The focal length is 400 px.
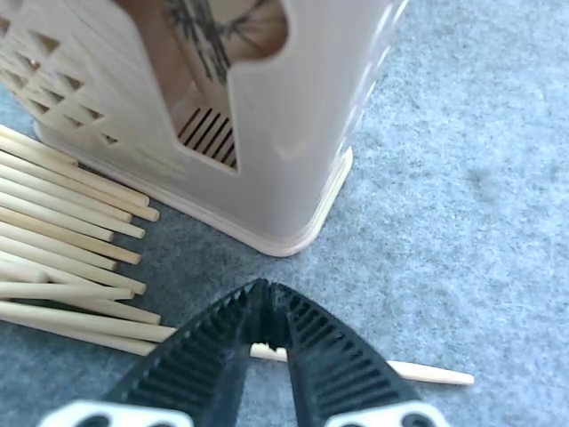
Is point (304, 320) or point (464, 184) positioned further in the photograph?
point (464, 184)

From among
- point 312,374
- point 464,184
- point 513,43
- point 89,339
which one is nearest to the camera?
point 312,374

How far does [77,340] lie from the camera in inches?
6.00

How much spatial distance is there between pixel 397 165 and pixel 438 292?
0.207 ft

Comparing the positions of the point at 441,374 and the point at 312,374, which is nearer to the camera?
the point at 312,374

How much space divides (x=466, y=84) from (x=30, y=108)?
0.694ft

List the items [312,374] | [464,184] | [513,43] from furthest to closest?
[513,43] → [464,184] → [312,374]

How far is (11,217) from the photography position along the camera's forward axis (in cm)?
16.5

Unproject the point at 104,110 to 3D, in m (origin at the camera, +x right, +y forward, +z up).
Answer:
(-0.062, 0.130, 0.033)

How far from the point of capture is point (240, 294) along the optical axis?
116 millimetres

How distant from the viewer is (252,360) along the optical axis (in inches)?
6.14

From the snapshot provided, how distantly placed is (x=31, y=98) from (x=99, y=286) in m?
0.075

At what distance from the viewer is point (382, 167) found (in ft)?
0.641

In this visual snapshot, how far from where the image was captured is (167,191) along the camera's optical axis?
0.173 m

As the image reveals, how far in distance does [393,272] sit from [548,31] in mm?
193

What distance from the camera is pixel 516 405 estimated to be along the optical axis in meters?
0.156

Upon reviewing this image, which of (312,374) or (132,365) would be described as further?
(132,365)

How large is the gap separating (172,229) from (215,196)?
3.3 centimetres

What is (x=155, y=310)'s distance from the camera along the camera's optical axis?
0.159m

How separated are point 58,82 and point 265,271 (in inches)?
3.94

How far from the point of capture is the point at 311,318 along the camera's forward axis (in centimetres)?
10.8

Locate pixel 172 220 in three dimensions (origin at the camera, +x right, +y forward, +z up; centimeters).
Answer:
(-5.4, 17.5, -0.3)

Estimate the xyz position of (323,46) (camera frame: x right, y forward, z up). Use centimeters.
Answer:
(0.5, 7.0, 2.9)
